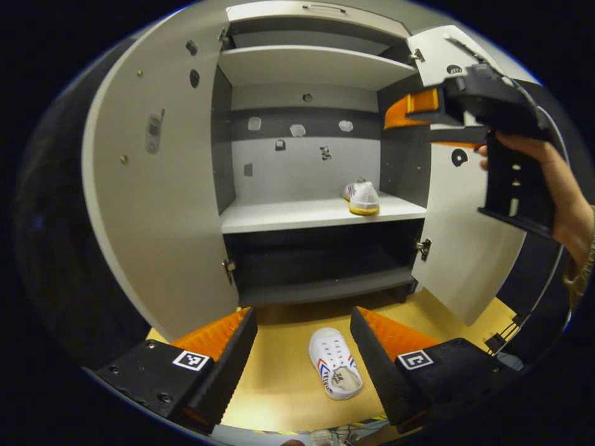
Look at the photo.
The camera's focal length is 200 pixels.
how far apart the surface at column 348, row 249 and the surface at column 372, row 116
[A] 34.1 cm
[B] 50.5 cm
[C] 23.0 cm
B
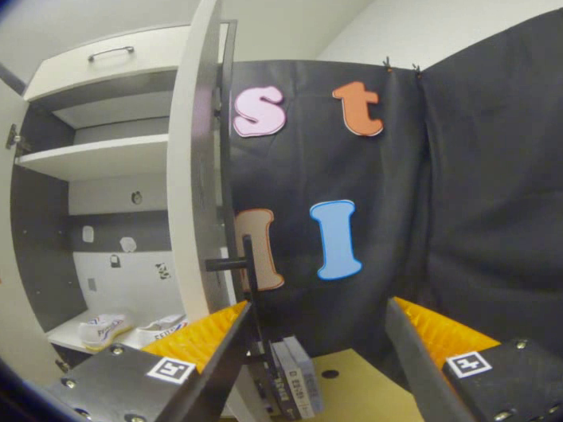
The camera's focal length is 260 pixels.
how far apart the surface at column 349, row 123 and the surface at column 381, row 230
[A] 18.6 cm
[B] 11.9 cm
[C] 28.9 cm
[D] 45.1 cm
D
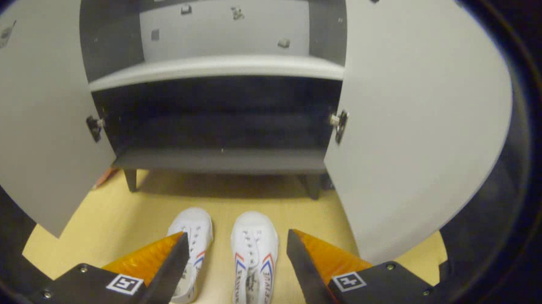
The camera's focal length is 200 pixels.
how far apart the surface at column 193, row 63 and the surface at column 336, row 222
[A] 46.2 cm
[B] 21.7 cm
A
